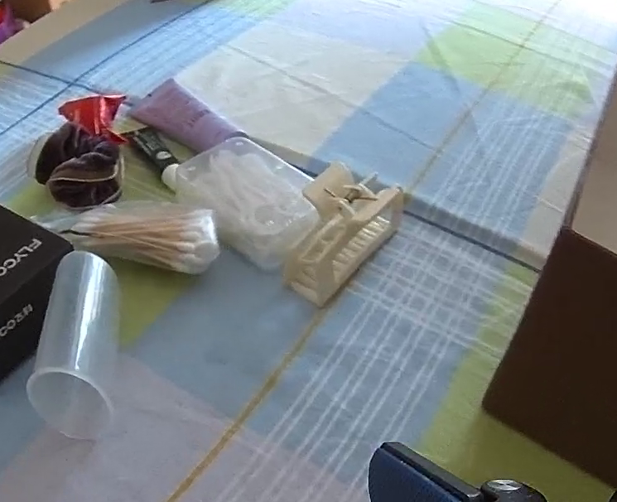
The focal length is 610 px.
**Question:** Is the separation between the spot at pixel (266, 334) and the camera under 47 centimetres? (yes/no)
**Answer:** yes

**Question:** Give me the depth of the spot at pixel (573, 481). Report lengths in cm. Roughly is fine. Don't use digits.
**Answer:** twenty-six centimetres

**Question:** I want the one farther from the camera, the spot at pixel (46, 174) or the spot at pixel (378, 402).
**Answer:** the spot at pixel (46, 174)

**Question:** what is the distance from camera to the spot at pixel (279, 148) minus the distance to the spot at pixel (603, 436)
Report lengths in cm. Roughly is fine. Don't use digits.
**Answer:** seventeen centimetres

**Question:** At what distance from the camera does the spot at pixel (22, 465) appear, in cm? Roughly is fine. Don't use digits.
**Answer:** twenty-five centimetres

